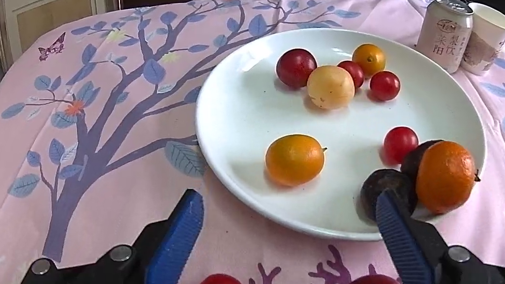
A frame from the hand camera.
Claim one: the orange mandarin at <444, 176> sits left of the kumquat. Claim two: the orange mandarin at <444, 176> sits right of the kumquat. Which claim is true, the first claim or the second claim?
the second claim
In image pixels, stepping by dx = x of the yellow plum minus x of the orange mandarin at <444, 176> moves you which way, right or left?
left
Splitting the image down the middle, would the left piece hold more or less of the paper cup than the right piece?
less
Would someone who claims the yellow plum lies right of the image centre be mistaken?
no
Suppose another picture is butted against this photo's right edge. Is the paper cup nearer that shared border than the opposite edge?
yes
